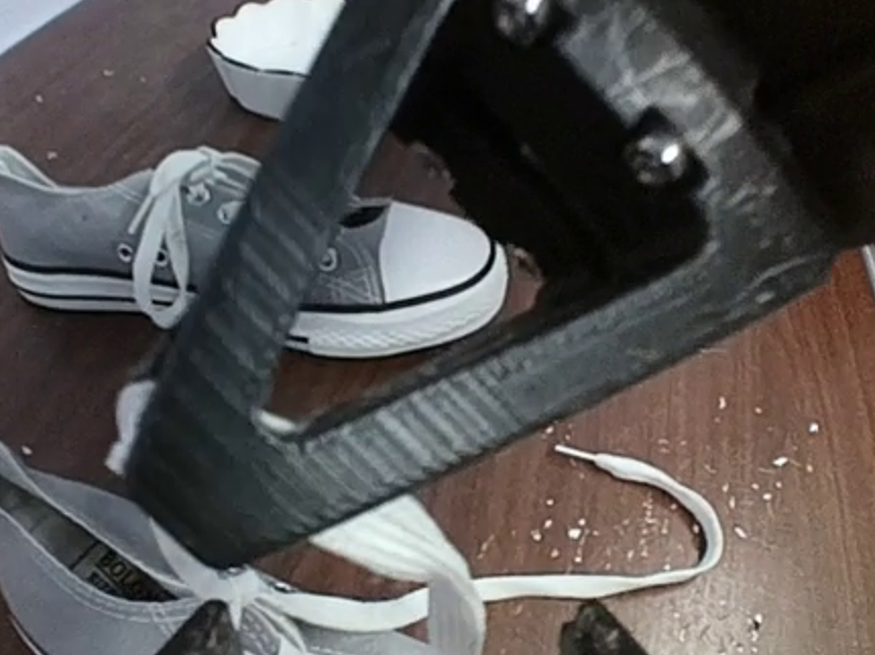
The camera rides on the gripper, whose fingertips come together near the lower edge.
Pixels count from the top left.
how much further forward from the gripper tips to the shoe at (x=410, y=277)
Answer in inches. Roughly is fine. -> 8
